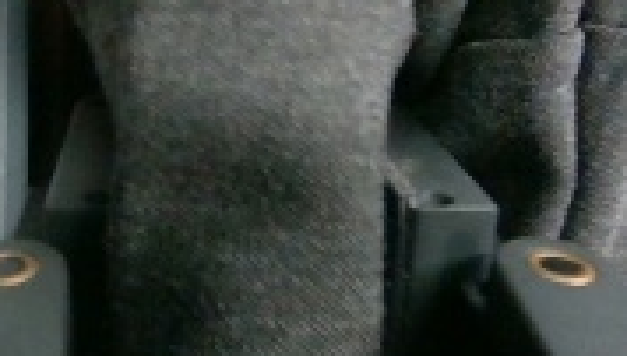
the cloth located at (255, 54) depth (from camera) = 7.0 centimetres
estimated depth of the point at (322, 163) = 7.1 centimetres
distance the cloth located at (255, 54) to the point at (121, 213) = 2.0 centimetres
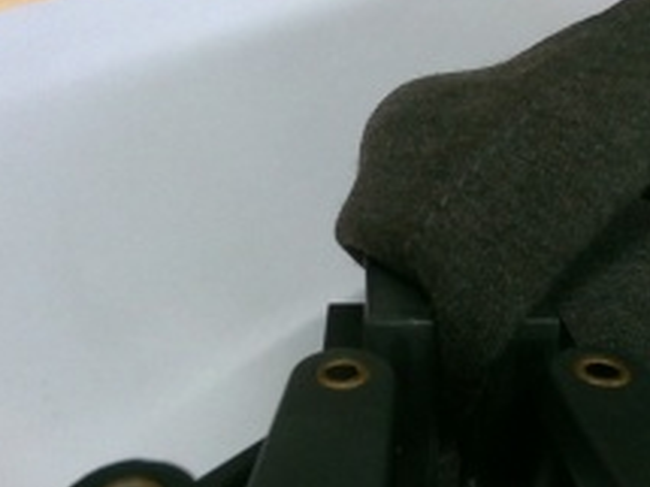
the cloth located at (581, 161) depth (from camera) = 8.4 centimetres
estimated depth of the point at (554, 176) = 8.4 centimetres
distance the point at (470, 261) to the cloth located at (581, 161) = 2.0 centimetres
